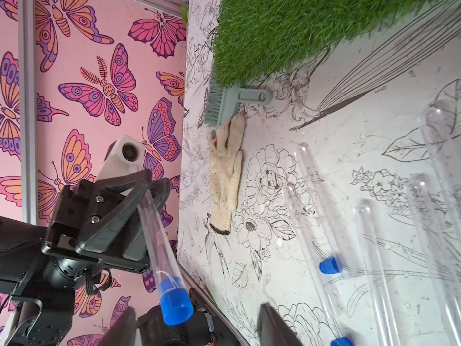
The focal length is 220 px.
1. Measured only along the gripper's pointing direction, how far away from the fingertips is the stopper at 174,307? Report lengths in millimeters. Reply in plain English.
The forward distance from the fingertips along the gripper's axis to the stopper at 174,307 is 15 millimeters.
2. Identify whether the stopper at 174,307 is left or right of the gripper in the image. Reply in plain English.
From the hand's current position, the stopper at 174,307 is to the left.
